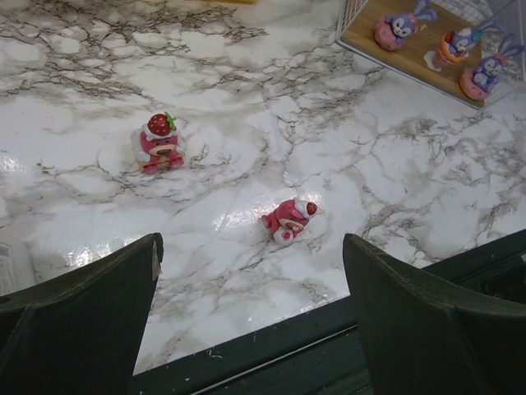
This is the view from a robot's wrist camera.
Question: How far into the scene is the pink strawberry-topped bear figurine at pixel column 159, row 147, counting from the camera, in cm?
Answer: 31.8 centimeters

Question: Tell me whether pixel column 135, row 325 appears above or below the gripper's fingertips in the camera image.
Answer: below

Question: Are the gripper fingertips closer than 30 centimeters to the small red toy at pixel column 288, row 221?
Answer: yes

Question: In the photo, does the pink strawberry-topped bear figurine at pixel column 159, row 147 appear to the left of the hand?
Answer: yes

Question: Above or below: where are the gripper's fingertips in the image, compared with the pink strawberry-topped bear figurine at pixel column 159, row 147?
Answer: below

